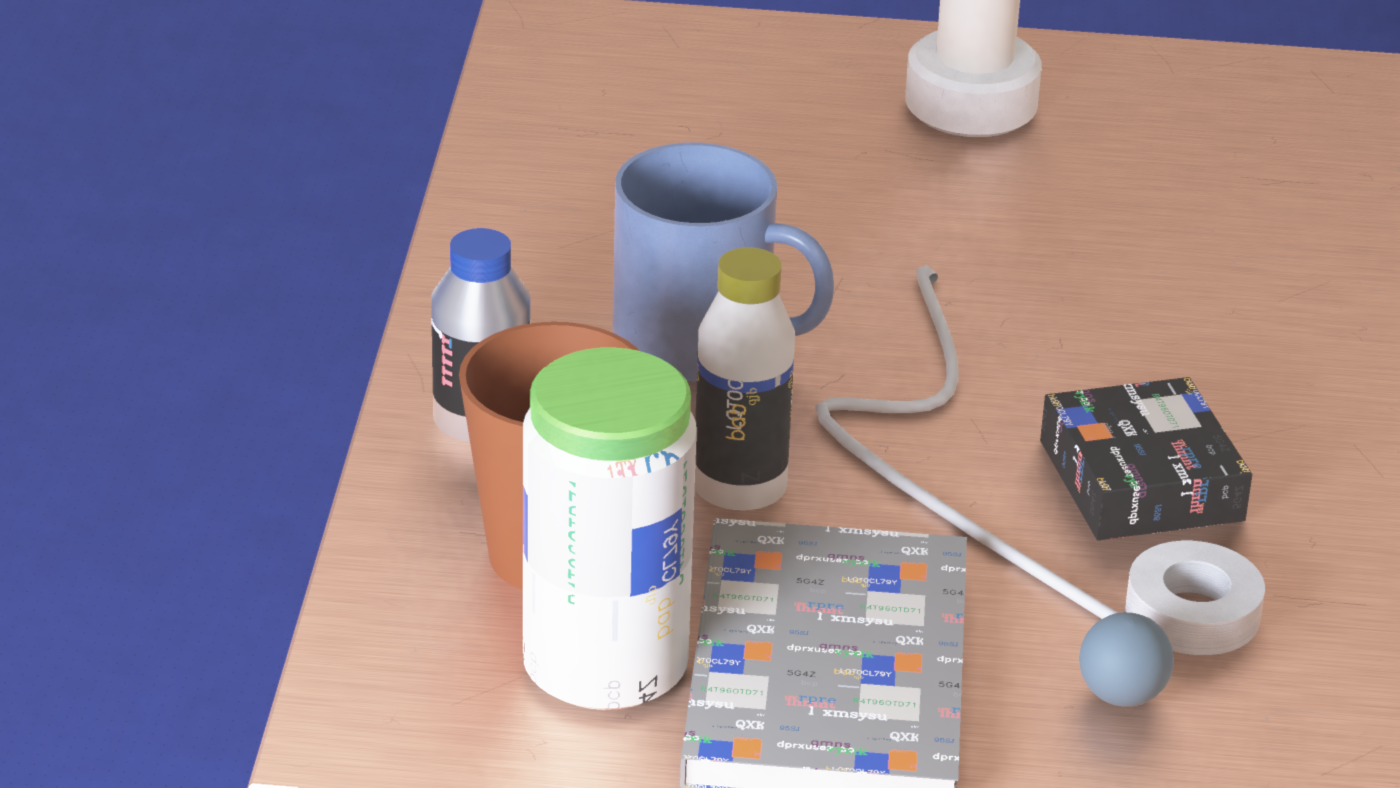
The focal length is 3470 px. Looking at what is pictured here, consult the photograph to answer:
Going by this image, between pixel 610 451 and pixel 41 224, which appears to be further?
pixel 41 224

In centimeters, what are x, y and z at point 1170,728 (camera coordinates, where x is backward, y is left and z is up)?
(-156.9, -21.3, -15.1)

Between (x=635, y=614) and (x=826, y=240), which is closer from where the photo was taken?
(x=635, y=614)

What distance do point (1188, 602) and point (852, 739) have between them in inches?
7.49

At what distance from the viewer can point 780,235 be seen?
5.766ft

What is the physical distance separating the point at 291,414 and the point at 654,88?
1.02 m

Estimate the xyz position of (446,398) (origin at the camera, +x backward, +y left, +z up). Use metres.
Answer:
(-1.729, 0.126, -0.002)

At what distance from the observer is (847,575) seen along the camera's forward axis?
162.7cm

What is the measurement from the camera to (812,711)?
5.067 feet

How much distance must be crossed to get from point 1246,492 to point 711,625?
285mm

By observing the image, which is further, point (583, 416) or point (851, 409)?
point (851, 409)

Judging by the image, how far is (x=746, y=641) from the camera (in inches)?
62.37

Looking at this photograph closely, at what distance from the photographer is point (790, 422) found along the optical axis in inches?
66.60

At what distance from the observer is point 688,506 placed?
60.07 inches

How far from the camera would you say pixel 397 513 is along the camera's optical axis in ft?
5.53

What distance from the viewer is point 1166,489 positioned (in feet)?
5.50

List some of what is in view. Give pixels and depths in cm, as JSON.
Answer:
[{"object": "mug", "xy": [688, 255], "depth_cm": 174.4}]

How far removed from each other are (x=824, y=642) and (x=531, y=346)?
0.20m
